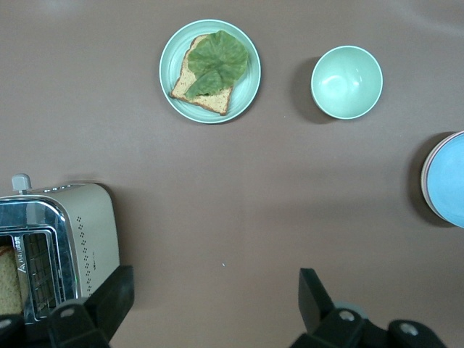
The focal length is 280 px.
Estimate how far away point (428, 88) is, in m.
0.579
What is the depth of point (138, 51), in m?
0.568
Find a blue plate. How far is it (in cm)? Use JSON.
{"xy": [449, 180], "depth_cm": 58.1}
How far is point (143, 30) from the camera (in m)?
0.564
